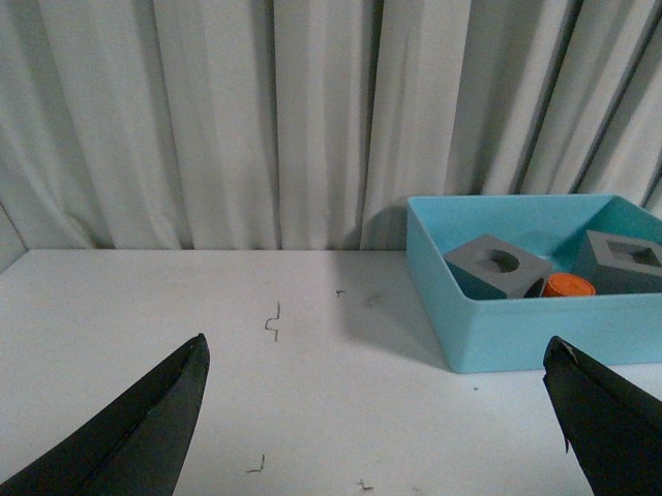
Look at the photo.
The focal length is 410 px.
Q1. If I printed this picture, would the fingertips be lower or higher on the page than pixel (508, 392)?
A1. Higher

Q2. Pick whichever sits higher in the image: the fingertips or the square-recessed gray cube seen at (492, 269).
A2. The square-recessed gray cube seen at (492, 269)

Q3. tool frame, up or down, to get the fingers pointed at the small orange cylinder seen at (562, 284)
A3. Down

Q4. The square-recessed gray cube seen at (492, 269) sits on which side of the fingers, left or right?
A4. Right

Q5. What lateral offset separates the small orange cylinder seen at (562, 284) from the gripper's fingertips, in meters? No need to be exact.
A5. Right 0.24 meters

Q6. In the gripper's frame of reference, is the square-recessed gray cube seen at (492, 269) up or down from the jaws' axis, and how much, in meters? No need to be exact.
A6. Down 0.18 meters

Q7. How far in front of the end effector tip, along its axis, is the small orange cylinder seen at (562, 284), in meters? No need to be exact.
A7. About 0.29 meters

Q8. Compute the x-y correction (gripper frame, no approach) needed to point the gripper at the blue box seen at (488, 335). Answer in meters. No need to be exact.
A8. Right 0.14 meters, down 0.20 meters

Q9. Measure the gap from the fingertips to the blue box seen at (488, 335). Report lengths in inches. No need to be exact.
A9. About 13 inches

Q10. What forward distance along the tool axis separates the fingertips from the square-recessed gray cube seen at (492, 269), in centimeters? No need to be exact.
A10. About 32 centimeters

